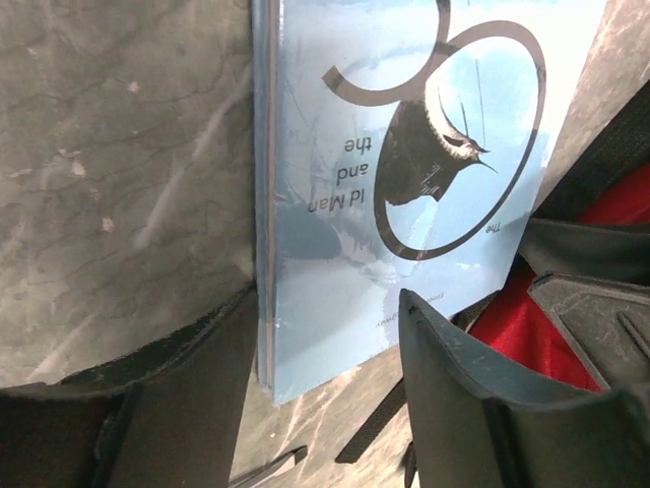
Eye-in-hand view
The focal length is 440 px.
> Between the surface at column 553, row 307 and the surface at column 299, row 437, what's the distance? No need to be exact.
Around 5 inches.
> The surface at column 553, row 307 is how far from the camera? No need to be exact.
Around 7 inches.
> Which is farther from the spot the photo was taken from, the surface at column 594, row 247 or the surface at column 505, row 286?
The surface at column 505, row 286.
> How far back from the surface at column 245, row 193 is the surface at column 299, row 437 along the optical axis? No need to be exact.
Around 4 inches.
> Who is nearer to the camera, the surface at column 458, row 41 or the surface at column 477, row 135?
The surface at column 458, row 41.
